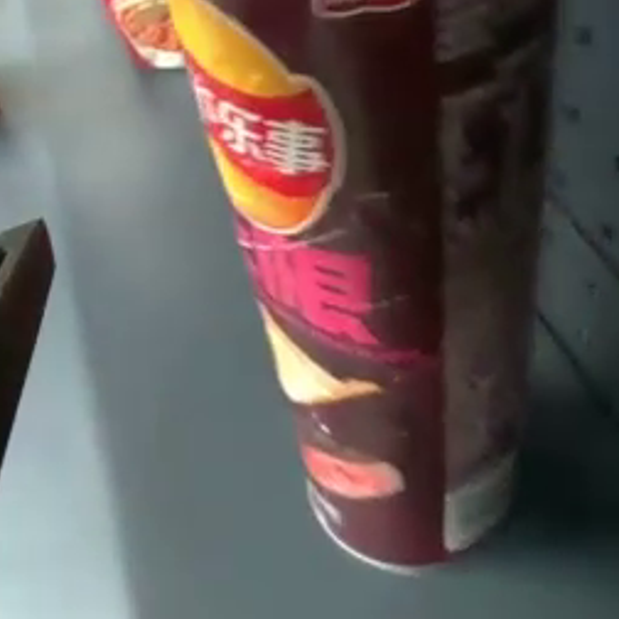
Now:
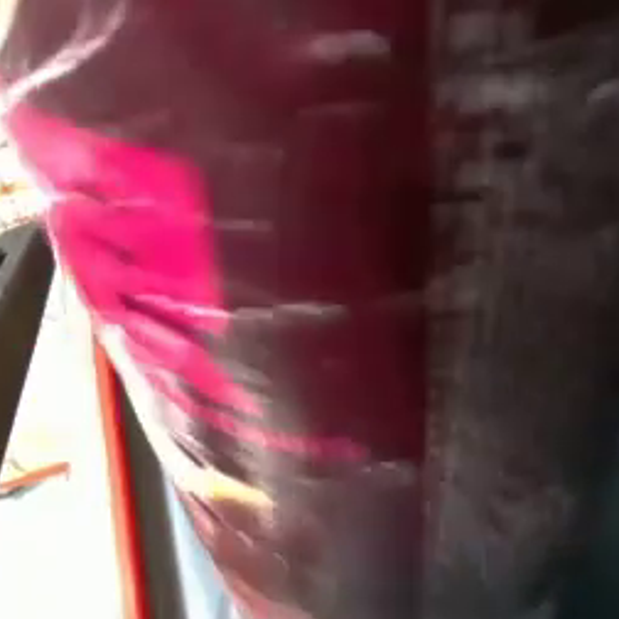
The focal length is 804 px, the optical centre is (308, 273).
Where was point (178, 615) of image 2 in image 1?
out of view
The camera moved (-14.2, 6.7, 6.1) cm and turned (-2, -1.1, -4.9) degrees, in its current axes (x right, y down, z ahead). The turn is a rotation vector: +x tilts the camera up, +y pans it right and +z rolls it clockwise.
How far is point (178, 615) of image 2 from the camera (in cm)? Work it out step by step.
Match in image 1: out of view, so can't triangulate
Depth by eye ≈ 17.0 cm
